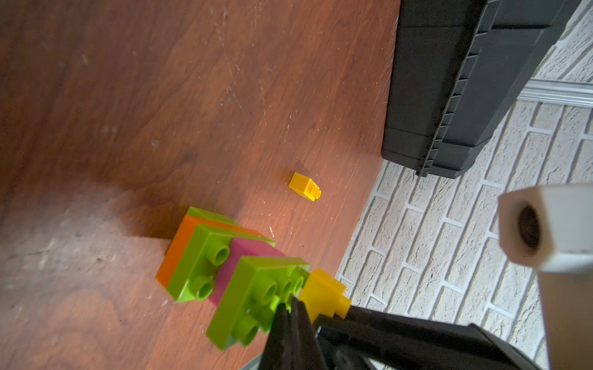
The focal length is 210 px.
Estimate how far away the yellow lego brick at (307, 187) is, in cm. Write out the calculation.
Actual span ≈ 3.4 cm
Edges: (291, 179), (320, 194)
Span in the image = sqrt((320 - 291)^2 + (194 - 179)^2) = 33 px
Depth = focal length * actual span / span in the image = 210 * 3.4 / 33 = 21.6 cm
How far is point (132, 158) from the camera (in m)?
0.091
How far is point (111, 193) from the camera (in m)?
0.088
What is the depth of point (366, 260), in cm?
63.8
